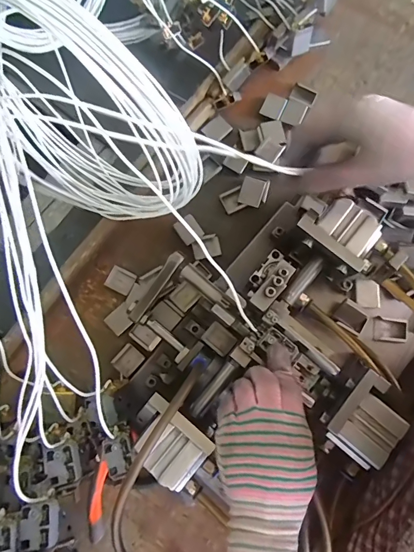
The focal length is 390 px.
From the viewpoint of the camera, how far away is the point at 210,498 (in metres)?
0.35

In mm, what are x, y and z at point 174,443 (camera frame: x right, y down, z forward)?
(-29, 148, 340)

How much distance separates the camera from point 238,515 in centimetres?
30.6

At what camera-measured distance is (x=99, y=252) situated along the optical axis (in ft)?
1.50

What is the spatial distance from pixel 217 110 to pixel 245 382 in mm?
328

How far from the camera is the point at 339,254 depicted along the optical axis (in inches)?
14.33

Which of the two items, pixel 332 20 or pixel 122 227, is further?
pixel 332 20

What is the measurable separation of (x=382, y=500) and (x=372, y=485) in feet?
0.06

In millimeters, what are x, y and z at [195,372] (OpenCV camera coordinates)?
(-11, 91, 365)

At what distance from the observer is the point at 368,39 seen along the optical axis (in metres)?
0.51

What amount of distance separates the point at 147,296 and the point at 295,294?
15.0cm

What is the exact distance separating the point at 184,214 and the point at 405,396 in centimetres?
30.2

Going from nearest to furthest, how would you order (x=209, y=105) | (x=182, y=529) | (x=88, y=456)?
(x=88, y=456) → (x=182, y=529) → (x=209, y=105)

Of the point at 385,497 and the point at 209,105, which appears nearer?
the point at 385,497

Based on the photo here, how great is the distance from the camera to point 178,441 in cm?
34.0

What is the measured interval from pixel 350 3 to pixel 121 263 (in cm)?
46.7

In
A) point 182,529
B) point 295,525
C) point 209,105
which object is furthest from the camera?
point 209,105

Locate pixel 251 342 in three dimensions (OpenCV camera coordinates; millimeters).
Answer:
(42, 63, 365)

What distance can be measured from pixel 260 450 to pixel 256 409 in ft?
0.10

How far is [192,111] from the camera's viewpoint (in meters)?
0.47

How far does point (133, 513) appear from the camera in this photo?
0.41m

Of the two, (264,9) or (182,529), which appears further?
(264,9)

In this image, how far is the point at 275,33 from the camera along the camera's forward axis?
48.7cm
